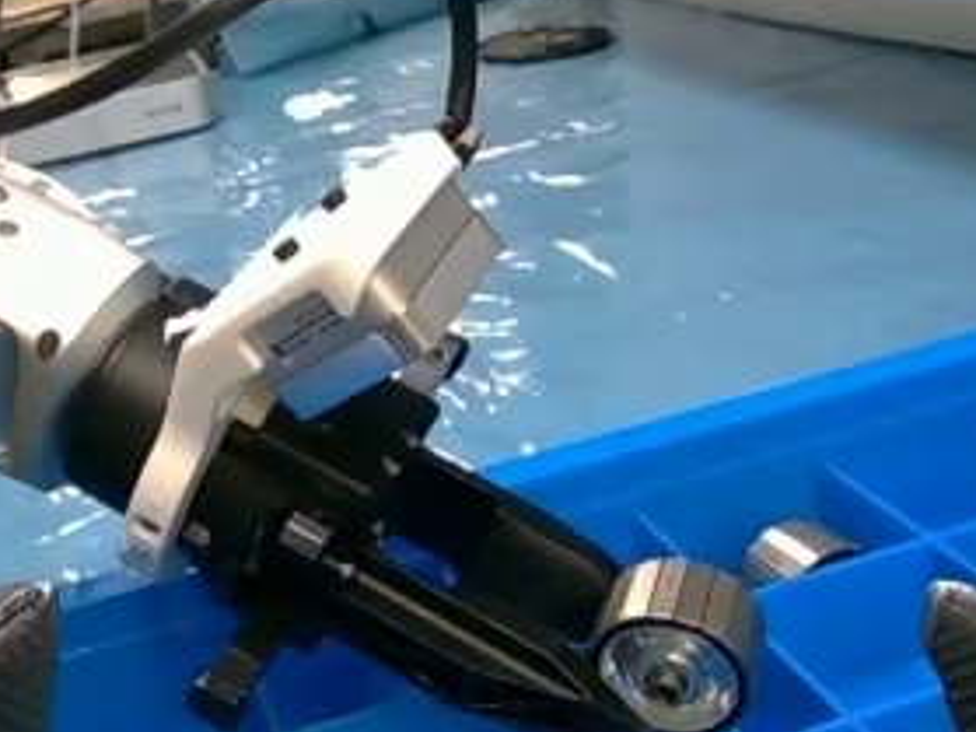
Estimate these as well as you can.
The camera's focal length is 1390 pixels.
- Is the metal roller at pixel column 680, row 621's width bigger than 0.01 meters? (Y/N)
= Y.
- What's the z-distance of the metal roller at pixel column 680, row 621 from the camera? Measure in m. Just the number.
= 0.272
